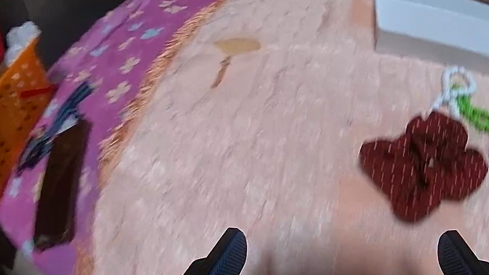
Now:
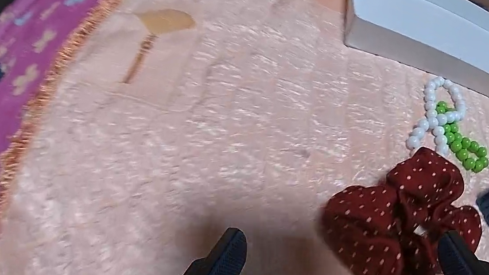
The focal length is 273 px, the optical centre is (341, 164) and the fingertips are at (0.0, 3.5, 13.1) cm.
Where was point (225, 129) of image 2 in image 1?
[292, 110]
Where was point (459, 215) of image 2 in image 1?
[464, 155]
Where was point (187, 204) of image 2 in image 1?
[267, 155]
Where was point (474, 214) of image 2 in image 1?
[477, 155]
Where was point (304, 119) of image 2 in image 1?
[348, 101]
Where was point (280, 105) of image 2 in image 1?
[330, 93]
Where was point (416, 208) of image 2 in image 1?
[427, 146]
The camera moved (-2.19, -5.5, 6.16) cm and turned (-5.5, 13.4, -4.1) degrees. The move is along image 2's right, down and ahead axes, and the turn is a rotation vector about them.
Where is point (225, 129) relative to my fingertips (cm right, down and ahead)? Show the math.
Match in image 1: (292, 110)
Lens distortion: small
With the camera's turn undone = (292, 110) rotated by (5.5, -13.4, 4.1) degrees = (225, 71)
Disparity in y = 71 - 129 = -58 px
Pixels from centre = 71 - 164 = -93 px
Depth = (focal length × move down - pixels from centre × move ahead) / disparity = (273 × (-5.5) - (-93) × 6.16) / (-58) = (-1501.5 - (-572.88)) / (-58) = -928.62 / (-58) = 16.0 cm
Right of the camera ≈ -7.3 cm
Down from the camera ≈ -2.2 cm
Offset = (right, down, depth) - fingertips = (-7.3, -2.2, 16.0) - (0.0, 3.5, 13.1) = (-7.3, -5.7, 2.9) cm
Is that point where the fingertips would close? no
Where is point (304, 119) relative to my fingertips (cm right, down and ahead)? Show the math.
Match in image 1: (348, 101)
Lens distortion: small
With the camera's turn undone = (348, 101) rotated by (5.5, -13.4, 4.1) degrees = (288, 69)
Disparity in y = 69 - 119 = -50 px
Pixels from centre = 69 - 164 = -95 px
Depth = (focal length × move down - pixels from centre × move ahead) / disparity = (273 × (-5.5) - (-95) × 6.16) / (-50) = (-1501.5 - (-585.2)) / (-50) = -916.3 / (-50) = 18.3 cm
Right of the camera = (x - centre x) × depth / focal length = (304 - 341) × 18.3 / 273 = -2.5 cm
Down from the camera = (y - centre y) × depth / focal length = (119 - 164) × 18.3 / 273 = -3.0 cm
Offset = (right, down, depth) - fingertips = (-2.5, -3.0, 18.3) - (0.0, 3.5, 13.1) = (-2.5, -6.5, 5.2) cm
Is that point where the fingertips would close? no
